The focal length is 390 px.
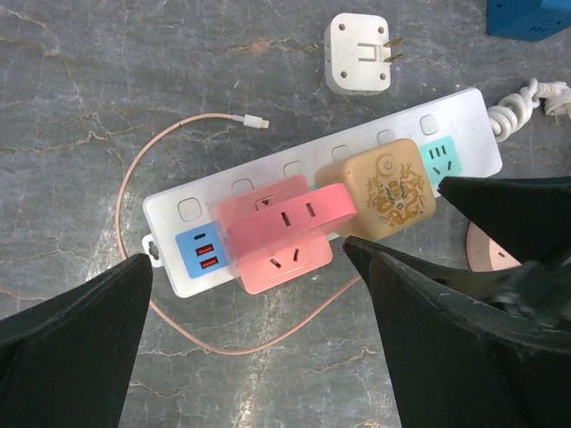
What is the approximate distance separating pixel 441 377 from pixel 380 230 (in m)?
0.163

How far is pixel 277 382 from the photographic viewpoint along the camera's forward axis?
32.4cm

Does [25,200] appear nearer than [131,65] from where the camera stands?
Yes

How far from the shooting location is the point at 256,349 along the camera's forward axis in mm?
318

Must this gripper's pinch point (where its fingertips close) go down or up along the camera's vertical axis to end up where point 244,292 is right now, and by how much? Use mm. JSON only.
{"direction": "down", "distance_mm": 46}

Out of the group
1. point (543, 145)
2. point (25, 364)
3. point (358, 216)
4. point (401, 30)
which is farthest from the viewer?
point (543, 145)

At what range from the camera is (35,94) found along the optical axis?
273mm

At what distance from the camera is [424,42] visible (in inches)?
14.27

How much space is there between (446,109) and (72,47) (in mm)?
303

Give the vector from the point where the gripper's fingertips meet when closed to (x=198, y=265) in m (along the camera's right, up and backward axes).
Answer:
(-0.052, -0.018, -0.125)

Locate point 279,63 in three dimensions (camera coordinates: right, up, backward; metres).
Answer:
(-0.005, 0.127, -0.325)

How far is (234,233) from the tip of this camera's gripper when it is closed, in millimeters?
36

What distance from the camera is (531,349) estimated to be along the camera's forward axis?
6.4 cm

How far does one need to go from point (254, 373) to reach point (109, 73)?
266 mm

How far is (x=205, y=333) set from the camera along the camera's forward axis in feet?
1.009

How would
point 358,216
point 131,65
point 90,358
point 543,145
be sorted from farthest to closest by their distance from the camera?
point 543,145 > point 131,65 > point 358,216 > point 90,358

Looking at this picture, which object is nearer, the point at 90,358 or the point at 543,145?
the point at 90,358

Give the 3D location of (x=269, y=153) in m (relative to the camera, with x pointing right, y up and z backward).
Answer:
(-0.014, 0.050, -0.322)

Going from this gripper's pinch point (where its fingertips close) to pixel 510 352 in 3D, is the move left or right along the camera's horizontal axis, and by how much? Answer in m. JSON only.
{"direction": "right", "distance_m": 0.049}

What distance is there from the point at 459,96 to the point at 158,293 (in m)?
0.299

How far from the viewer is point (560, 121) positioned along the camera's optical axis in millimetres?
406

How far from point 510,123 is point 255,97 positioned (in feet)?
0.744

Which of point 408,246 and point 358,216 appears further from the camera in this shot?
point 408,246

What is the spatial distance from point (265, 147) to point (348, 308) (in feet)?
0.517

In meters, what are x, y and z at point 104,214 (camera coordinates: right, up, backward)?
(-0.138, 0.000, -0.287)

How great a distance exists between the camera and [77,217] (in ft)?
0.923

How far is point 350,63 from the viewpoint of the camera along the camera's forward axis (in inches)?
12.78
